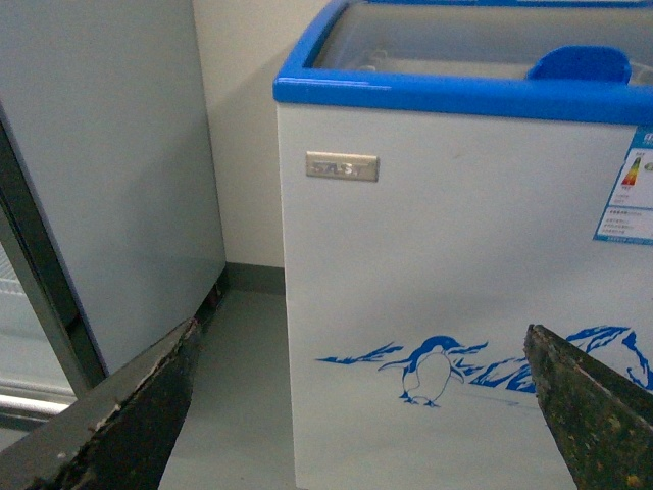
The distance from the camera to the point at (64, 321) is fifty-nine centimetres.
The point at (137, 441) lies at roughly seven centimetres from the camera.
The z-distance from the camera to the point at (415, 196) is thirty-nine centimetres.
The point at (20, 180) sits forty-nine centimetres from the camera.
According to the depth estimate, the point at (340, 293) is forty-seven centimetres from the camera.
